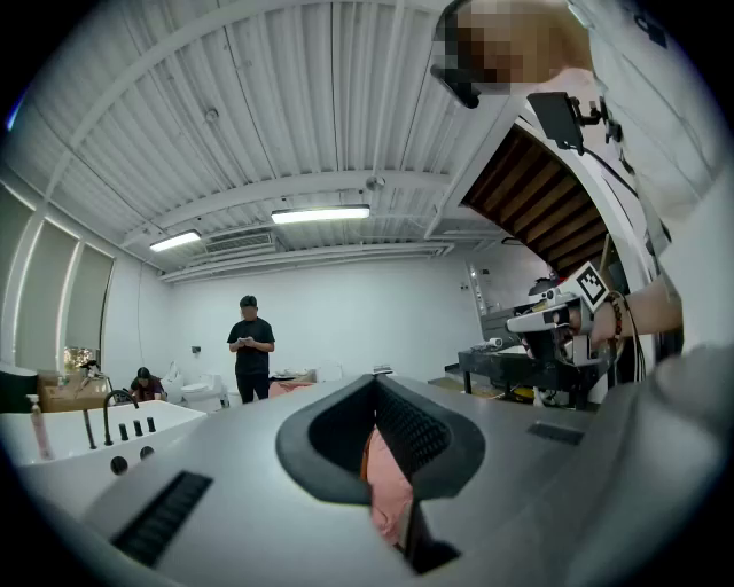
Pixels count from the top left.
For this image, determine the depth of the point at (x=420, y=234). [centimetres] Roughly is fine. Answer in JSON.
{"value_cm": 311}
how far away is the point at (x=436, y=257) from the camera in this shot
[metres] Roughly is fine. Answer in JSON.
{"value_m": 3.41}
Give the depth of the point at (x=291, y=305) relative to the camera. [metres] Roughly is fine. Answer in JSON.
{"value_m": 2.91}
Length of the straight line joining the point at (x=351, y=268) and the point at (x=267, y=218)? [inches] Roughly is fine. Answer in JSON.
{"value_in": 65}
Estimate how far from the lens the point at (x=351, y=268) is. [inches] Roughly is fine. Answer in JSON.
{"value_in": 126}
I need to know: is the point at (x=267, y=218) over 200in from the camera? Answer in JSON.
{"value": false}
